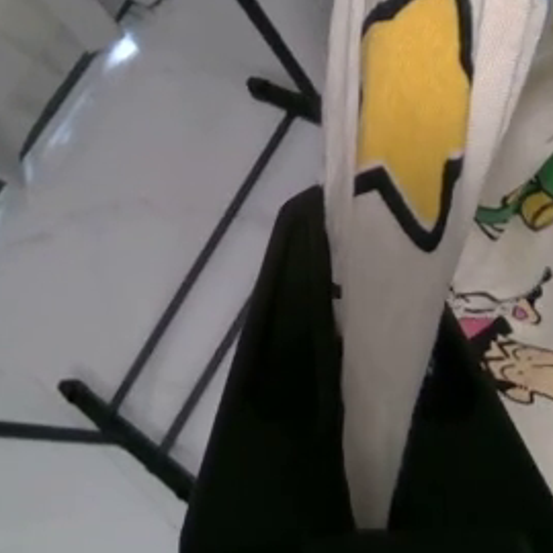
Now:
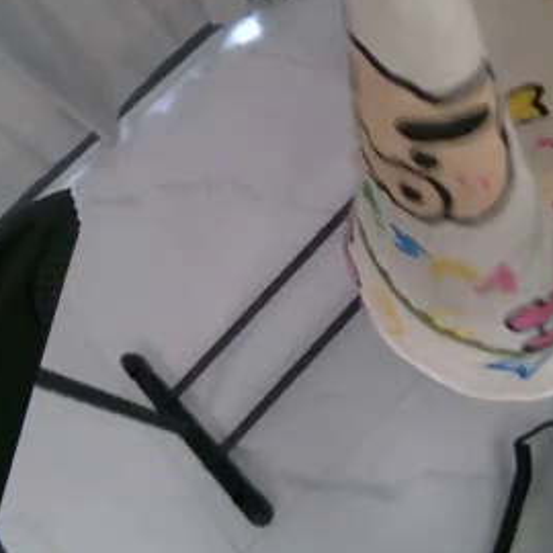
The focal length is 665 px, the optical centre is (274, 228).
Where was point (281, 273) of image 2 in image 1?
[190, 275]
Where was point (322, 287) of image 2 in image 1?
[229, 281]
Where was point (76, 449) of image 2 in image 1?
[36, 480]
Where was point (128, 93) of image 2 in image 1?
[24, 134]
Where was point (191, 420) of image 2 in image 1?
[130, 430]
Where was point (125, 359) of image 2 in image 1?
[62, 386]
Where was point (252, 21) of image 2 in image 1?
[127, 41]
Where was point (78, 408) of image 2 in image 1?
[31, 441]
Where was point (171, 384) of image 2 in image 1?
[107, 399]
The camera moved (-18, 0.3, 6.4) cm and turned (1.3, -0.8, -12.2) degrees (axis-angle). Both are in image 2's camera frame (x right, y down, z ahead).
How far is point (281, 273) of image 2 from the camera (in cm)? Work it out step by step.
In image 1: (190, 275)
Lens distortion: small
Without the rotation = (190, 275) rotated by (-1.3, 0.8, 12.2) degrees = (190, 272)
Disparity in x = 190 − 281 = -91 px
Pixels from centre = 190 − 274 = -84 px
Depth = (focal length × move right − pixels from centre × move ahead) ÷ disparity = (665 × (-18) − (-84) × 6.4) ÷ (-91) = (-11970 − (-537.6)) ÷ (-91) = -11432.4 ÷ (-91) = 125.6 cm
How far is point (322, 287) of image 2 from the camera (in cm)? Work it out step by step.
In image 1: (229, 281)
Lens distortion: small
Without the rotation = (229, 281) rotated by (-1.3, 0.8, 12.2) degrees = (226, 286)
Disparity in x = 226 − 322 = -96 px
Pixels from centre = 226 − 274 = -48 px
Depth = (focal length × move right − pixels from centre × move ahead) ÷ disparity = (665 × (-18) − (-48) × 6.4) ÷ (-96) = (-11970 − (-307.2)) ÷ (-96) = -11662.8 ÷ (-96) = 121.5 cm
